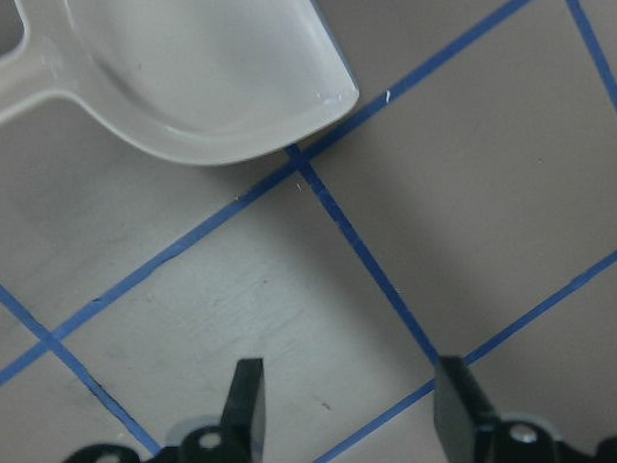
Given the surface at (99, 2) and the surface at (131, 310), return the one farther from the camera.
The surface at (131, 310).
How far is the surface at (182, 317) from where the picture was taken? Round it. Spell it out.
Forty-three centimetres.
How far off is the surface at (292, 286) from whoever took this picture? Round it. Spell it out.
Forty-four centimetres.
